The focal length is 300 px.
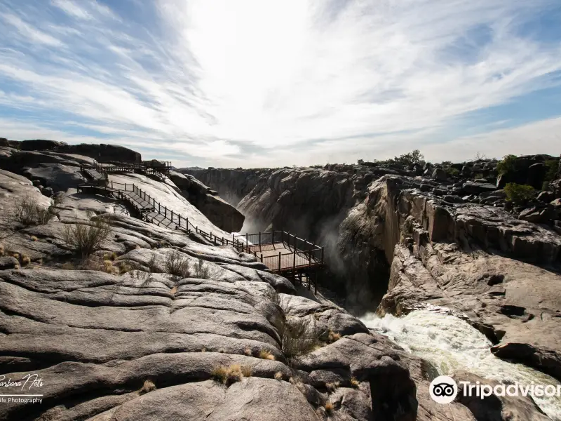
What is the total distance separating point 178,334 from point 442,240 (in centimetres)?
1920

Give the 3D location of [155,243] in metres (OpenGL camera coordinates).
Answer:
(-4.52, -1.18, -10.82)

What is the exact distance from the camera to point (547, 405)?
30.3 ft

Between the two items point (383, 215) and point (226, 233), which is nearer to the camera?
point (226, 233)

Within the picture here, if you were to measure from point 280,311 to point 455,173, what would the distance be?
32655 millimetres

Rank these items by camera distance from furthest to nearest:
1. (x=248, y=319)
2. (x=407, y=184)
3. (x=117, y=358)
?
(x=407, y=184), (x=248, y=319), (x=117, y=358)

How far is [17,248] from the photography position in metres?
7.07

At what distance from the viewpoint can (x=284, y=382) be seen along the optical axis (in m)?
4.89

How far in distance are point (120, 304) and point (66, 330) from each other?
3.99 ft

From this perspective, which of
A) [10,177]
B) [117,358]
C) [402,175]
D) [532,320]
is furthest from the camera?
[402,175]

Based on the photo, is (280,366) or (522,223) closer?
(280,366)

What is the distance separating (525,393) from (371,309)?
63.7 ft

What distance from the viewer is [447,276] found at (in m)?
17.6

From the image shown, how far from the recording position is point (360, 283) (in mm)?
31566

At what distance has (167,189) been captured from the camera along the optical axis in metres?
28.3

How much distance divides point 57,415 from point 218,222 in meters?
31.0

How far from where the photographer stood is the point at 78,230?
801 cm

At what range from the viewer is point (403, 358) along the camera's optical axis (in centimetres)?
938

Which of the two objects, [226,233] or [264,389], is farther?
[226,233]

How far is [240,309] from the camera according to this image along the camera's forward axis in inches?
269

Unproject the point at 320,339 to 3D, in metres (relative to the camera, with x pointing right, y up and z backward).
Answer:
(0.91, -3.01, -7.09)

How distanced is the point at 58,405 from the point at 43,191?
18447mm

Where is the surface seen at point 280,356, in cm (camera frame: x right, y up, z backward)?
(0, -273, -571)
